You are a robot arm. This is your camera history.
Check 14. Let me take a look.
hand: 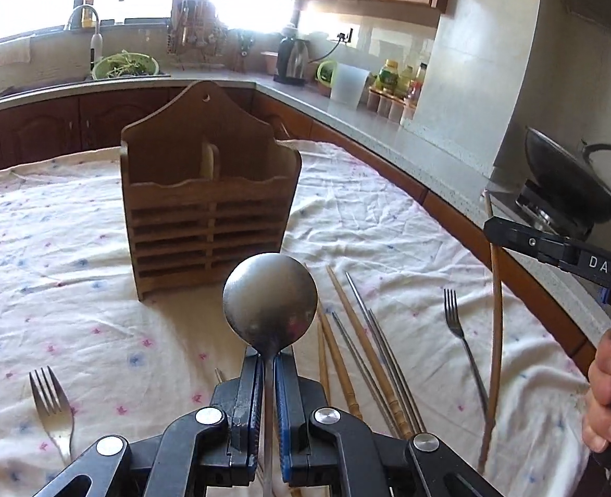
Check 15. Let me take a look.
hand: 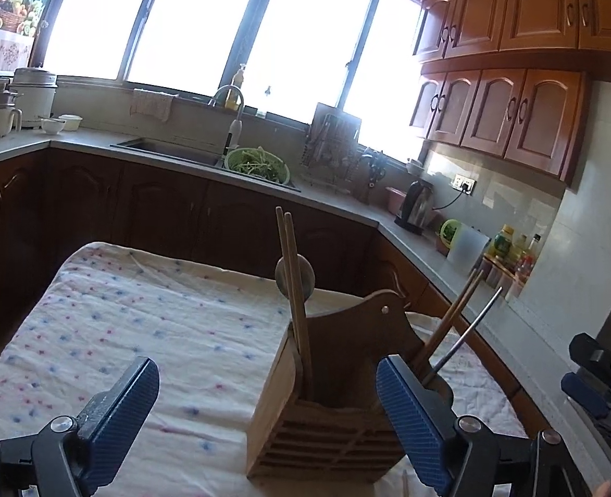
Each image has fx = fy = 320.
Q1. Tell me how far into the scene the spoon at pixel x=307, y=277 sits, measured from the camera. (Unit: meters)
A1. In camera coordinates, the spoon at pixel x=307, y=277 has a depth of 0.245 m.

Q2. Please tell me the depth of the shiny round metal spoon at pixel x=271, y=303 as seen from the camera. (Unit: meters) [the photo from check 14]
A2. The shiny round metal spoon at pixel x=271, y=303 is at a depth of 0.105 m.

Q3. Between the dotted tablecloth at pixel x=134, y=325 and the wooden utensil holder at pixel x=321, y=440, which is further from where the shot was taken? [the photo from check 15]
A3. Comparing the wooden utensil holder at pixel x=321, y=440 with the dotted tablecloth at pixel x=134, y=325, the object at greater depth is the dotted tablecloth.

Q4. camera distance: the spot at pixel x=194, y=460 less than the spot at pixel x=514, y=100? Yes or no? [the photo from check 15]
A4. Yes

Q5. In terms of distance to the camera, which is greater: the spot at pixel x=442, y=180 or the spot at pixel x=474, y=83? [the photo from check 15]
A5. Measured from the camera, the farther of the spot at pixel x=442, y=180 and the spot at pixel x=474, y=83 is the spot at pixel x=442, y=180.

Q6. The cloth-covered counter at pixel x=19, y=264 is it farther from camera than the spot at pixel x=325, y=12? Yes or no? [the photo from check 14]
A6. No

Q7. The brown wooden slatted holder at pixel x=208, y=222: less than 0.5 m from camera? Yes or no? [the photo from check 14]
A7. Yes

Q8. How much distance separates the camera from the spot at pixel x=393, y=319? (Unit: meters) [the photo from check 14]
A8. The spot at pixel x=393, y=319 sits 0.334 m from the camera.

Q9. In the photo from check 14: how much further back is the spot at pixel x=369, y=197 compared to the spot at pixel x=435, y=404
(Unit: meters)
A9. With the spot at pixel x=435, y=404 set to zero depth, the spot at pixel x=369, y=197 sits at 0.320 m.

